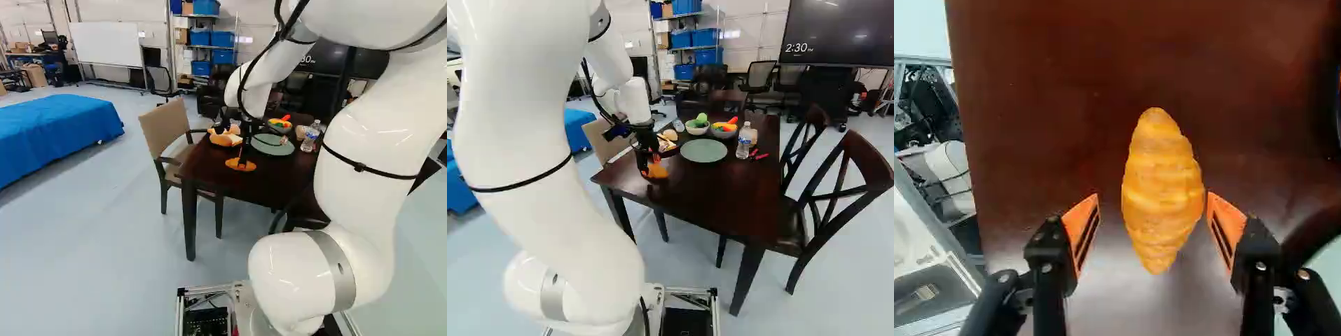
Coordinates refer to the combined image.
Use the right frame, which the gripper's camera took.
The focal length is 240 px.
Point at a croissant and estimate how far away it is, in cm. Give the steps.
Pixel: (1163, 185)
Endpoints: (1121, 190), (1205, 190)
Size in pixels = 1205 − 1121 = 84 px
True size ≈ 6.6 cm
Depth = focal length × true size ÷ size in pixels = 240 × 6.6 ÷ 84 = 18.9 cm
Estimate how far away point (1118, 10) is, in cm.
17.0
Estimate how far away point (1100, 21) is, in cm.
17.1
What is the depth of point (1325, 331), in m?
0.091
